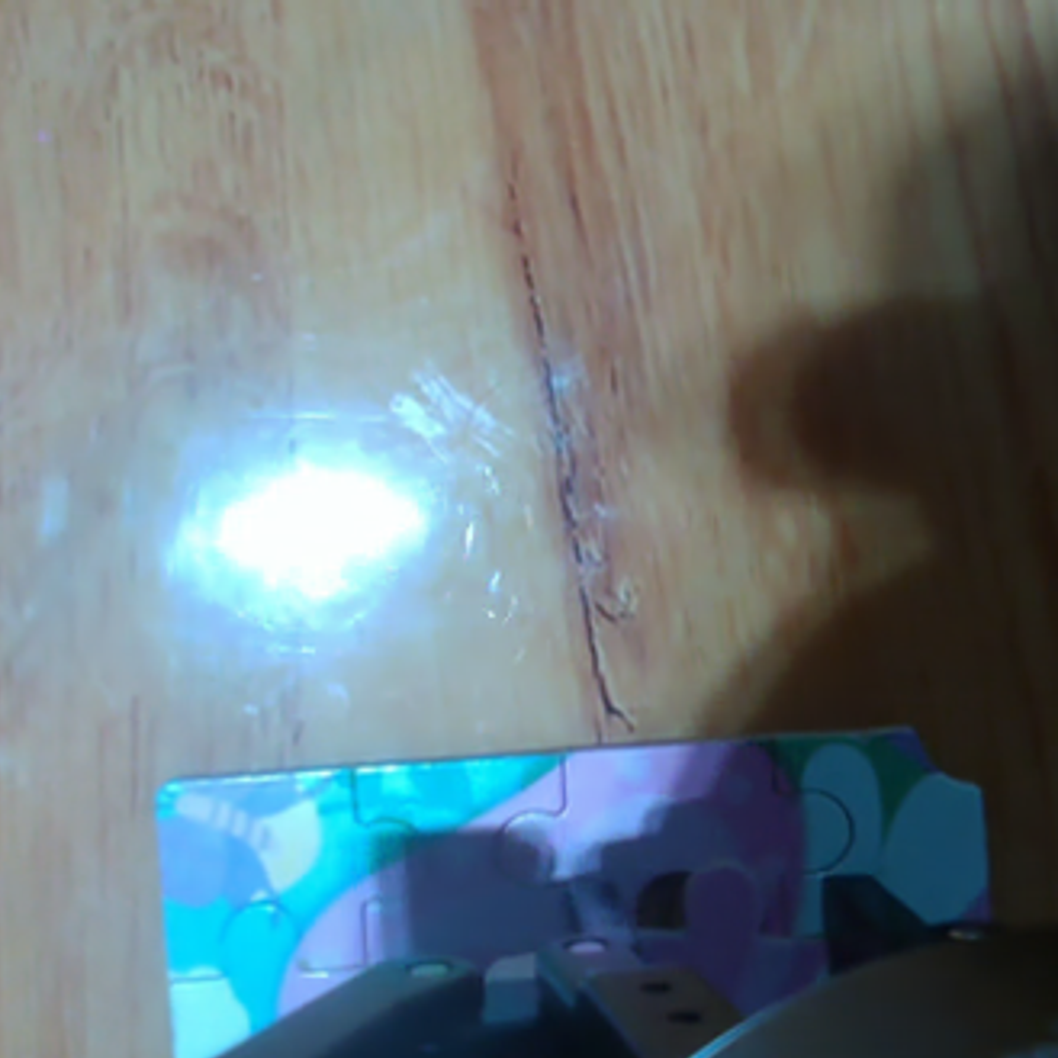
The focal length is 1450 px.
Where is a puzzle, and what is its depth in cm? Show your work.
Position in the image: (667, 847)
Opposite edges: (165, 927), (986, 866)
Size in the image = √((986 - 165)² + (927 - 866)²) = 823 px
True size ≈ 12.1 cm
Depth = focal length · true size / size in the image = 1450 · 12.1 / 823 = 21.3 cm
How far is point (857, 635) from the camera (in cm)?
21.3
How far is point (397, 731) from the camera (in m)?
0.216
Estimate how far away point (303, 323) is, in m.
0.214
